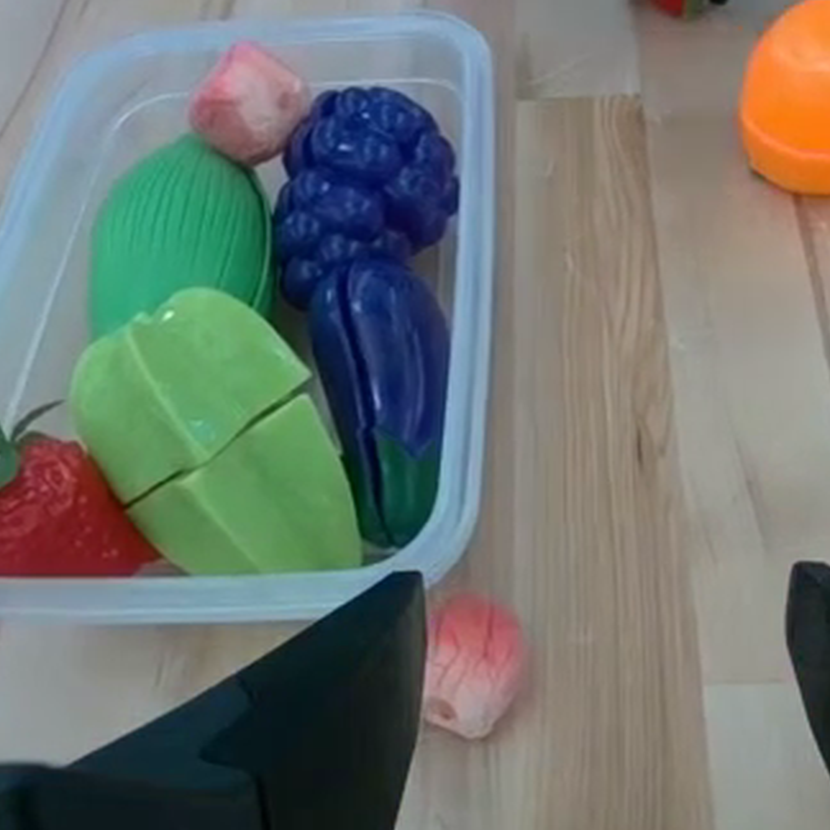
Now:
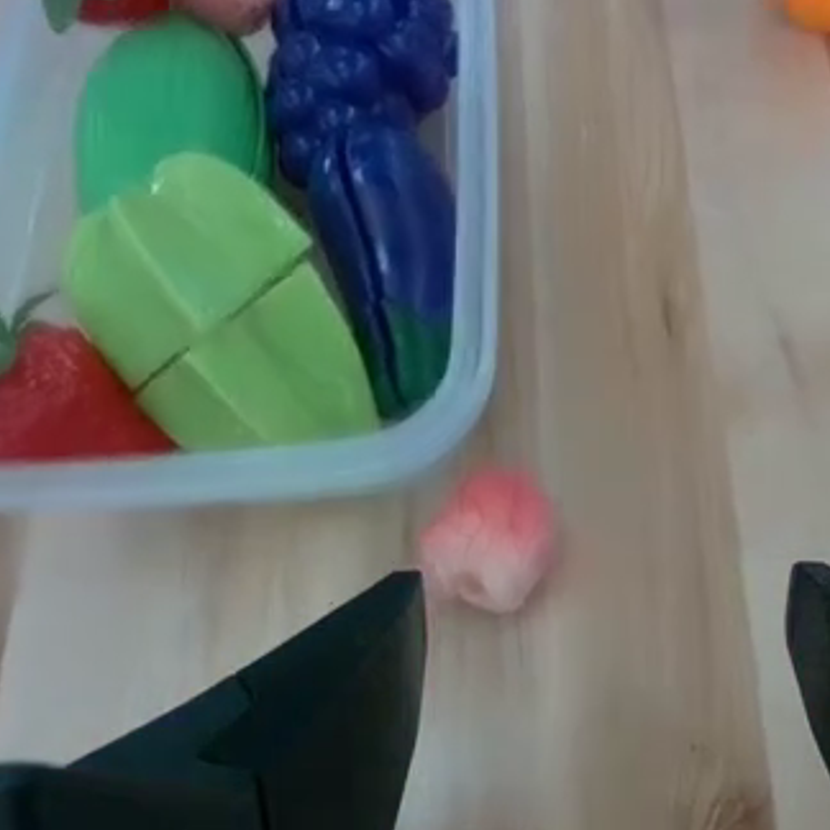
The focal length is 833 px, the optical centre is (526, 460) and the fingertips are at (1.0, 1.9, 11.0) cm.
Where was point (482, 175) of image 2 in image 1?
[476, 305]
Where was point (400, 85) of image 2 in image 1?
[401, 224]
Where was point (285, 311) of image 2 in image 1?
[280, 438]
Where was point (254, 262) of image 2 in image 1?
[254, 391]
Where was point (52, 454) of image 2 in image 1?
[43, 568]
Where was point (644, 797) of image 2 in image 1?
out of view
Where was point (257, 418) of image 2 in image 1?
[246, 541]
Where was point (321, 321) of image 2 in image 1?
[314, 450]
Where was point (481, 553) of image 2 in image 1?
[454, 681]
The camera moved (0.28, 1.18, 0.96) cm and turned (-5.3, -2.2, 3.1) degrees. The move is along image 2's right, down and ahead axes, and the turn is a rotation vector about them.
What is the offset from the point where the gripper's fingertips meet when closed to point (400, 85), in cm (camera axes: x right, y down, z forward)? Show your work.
Same point in image 1: (401, 224)
Lens distortion: small
Corrected for the turn = (401, 224) rotated by (5.3, 2.2, -3.1) degrees = (415, 146)
Disparity in y = 146 - 85 = 61 px
Pixels from centre = 146 - 460 = -314 px
Depth = (focal length * move down - pixels from centre * move ahead) / disparity = (833 * 1.18 - (-314) * 0.96) / 61 = (982.94 - (-301.44)) / 61 = 1284.38 / 61 = 21.1 cm
Right of the camera = (x - centre x) * depth / focal length = (400 - 526) * 21.1 / 833 = -3.2 cm
Down from the camera = (y - centre y) * depth / focal length = (85 - 460) * 21.1 / 833 = -9.5 cm
Offset = (right, down, depth) - fingertips = (-3.2, -9.5, 21.1) - (1.0, 1.9, 11.0) = (-4.2, -11.4, 10.1) cm
Would the fingertips close on that exact spot? no
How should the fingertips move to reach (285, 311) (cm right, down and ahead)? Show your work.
Same point in image 1: (280, 438)
Lens distortion: small
Corrected for the turn = (280, 438) rotated by (5.3, 2.2, -3.1) degrees = (310, 374)
Disparity in y = 374 - 311 = 63 px
Pixels from centre = 374 - 460 = -86 px
Depth = (focal length * move down - pixels from centre * move ahead) / disparity = (833 * 1.18 - (-86) * 0.96) / 63 = (982.94 - (-82.56)) / 63 = 1065.5 / 63 = 16.9 cm
Right of the camera = (x - centre x) * depth / focal length = (285 - 526) * 16.9 / 833 = -4.9 cm
Down from the camera = (y - centre y) * depth / focal length = (311 - 460) * 16.9 / 833 = -3.0 cm
Offset = (right, down, depth) - fingertips = (-4.9, -3.0, 16.9) - (1.0, 1.9, 11.0) = (-5.9, -4.9, 5.9) cm
Would the fingertips close on that exact spot? no
